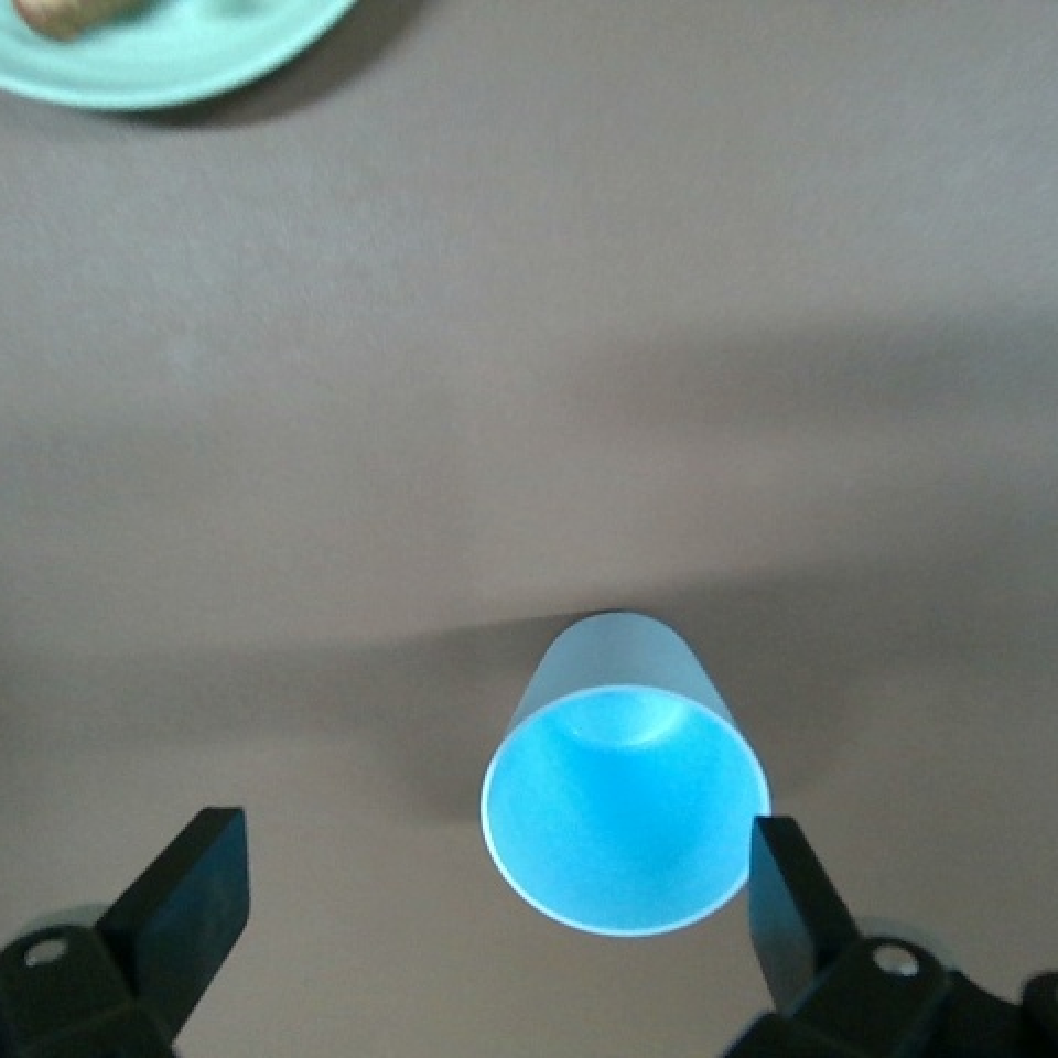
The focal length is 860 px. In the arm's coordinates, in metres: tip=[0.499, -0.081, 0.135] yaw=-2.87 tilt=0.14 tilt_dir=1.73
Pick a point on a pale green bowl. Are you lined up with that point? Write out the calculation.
Pale green bowl: at (177, 54)
Spot straight below the gripper: (519, 705)
Gap right in the picture ≈ -0.097 m
Gap up in the picture ≈ 0.182 m
Picture right, in the arm's axes = (cos(yaw), sin(yaw)) = (cos(-2.87), sin(-2.87)) = (-0.963, -0.268)
Picture up, in the arm's axes = (-sin(yaw), cos(yaw)) = (0.268, -0.963)
Move = gap right × picture right + gap up × picture up = -0.097 × (-0.963, -0.268) + 0.182 × (0.268, -0.963) = (0.142, -0.149) m
Target = tip + move = (0.499, -0.081) + (0.142, -0.149) = (0.641, -0.230) m
Length of the move = √(0.142² + (-0.149)²) = 0.206 m
Lined up (within 0.02 m)? 0.206 ≥ 0.02, so no
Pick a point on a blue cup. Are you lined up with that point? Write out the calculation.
Blue cup: at (622, 783)
Spot straight below the gripper: (519, 705)
Gap right in the picture ≈ 0.032 m
Gap up in the picture ≈ -0.053 m
Picture right, in the arm's axes = (cos(yaw), sin(yaw)) = (cos(-2.87), sin(-2.87)) = (-0.963, -0.268)
Picture up, in the arm's axes = (-sin(yaw), cos(yaw)) = (0.268, -0.963)
Move = gap right × picture right + gap up × picture up = 0.032 × (-0.963, -0.268) + (-0.053) × (0.268, -0.963) = (-0.045, 0.042) m
Target = tip + move = (0.499, -0.081) + (-0.045, 0.042) = (0.454, -0.039) m
Length of the move = √((-0.045)² + 0.042²) = 0.062 m
Lined up (within 0.02 m)? 0.062 ≥ 0.02, so no
